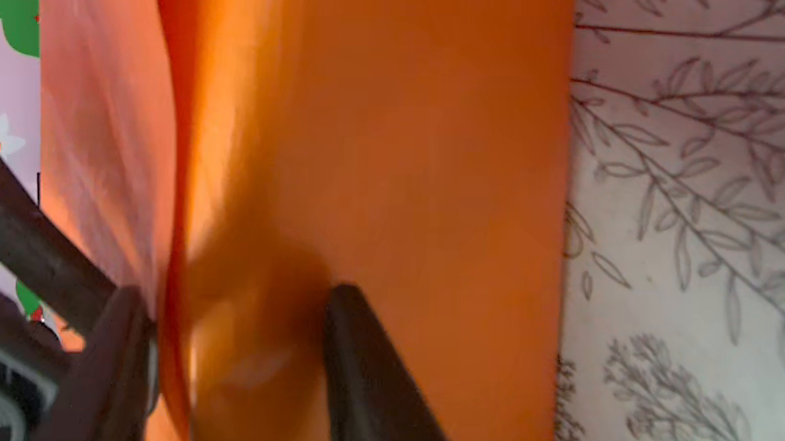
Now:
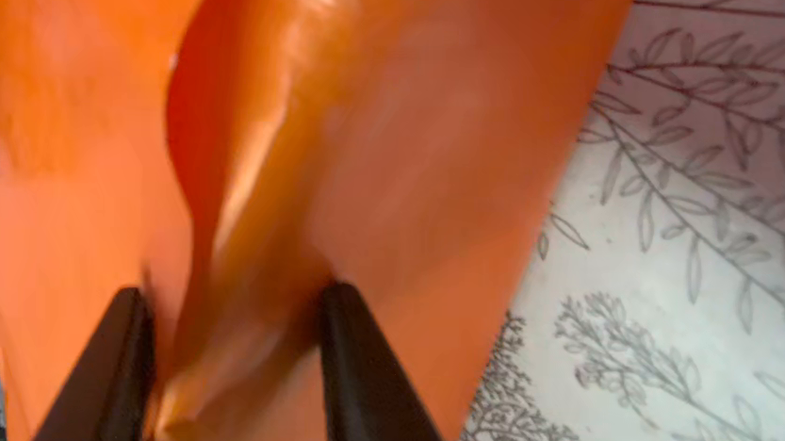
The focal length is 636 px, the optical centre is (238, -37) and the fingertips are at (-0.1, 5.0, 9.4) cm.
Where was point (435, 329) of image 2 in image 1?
[463, 353]
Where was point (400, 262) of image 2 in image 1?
[407, 277]
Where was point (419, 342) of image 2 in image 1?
[448, 370]
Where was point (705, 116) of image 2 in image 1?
[729, 146]
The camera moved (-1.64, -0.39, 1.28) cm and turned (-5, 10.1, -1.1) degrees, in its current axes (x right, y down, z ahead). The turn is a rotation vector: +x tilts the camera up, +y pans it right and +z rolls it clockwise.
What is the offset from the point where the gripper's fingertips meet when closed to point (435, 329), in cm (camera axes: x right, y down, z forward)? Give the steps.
In image 1: (463, 353)
Lens distortion: small
Corrected for the turn = (463, 353) rotated by (5, -10.1, 1.1) degrees = (329, 269)
Shift in x = 329 - 435 = -106 px
Pixels from centre = 329 - 238 = 91 px
Depth = (focal length * move right - pixels from centre * move ahead) / shift = (636 * (-1.64) - 91 * 1.28) / (-106) = (-1043.04 - 116.48) / (-106) = -1159.52 / (-106) = 10.9 cm
Right of the camera ≈ 3.4 cm
Down from the camera ≈ 5.9 cm
From the fingertips = (right, down, depth) - fingertips = (3.4, 5.9, 10.9) - (-0.1, 5.0, 9.4) = (3.5, 0.9, 1.5) cm
Is that point where the fingertips would close? maybe
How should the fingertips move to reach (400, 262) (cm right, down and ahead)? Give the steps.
In image 1: (407, 277)
Lens distortion: small
Corrected for the turn = (407, 277) rotated by (5, -10.1, 1.1) degrees = (282, 205)
Shift in x = 282 - 400 = -118 px
Pixels from centre = 282 - 238 = 44 px
Depth = (focal length * move right - pixels from centre * move ahead) / shift = (636 * (-1.64) - 44 * 1.28) / (-118) = (-1043.04 - 56.32) / (-118) = -1099.36 / (-118) = 9.3 cm
Right of the camera ≈ 2.4 cm
Down from the camera ≈ 4.1 cm
From the fingertips = (right, down, depth) - fingertips = (2.4, 4.1, 9.3) - (-0.1, 5.0, 9.4) = (2.5, -0.9, -0.1) cm
Is that point where the fingertips would close? maybe
